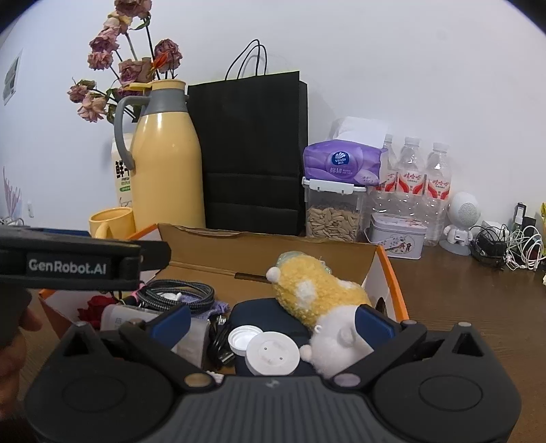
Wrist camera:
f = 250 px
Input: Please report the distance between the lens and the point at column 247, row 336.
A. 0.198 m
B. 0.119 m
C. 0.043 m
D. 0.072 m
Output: A.
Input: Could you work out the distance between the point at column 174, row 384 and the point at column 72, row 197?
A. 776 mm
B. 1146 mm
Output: B.
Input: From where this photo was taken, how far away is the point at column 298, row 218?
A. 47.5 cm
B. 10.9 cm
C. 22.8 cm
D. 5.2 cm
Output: A.
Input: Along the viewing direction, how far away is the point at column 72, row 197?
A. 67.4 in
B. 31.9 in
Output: B.
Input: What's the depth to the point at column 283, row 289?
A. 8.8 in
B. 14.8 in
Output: A.
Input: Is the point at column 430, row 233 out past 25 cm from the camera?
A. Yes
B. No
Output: A.
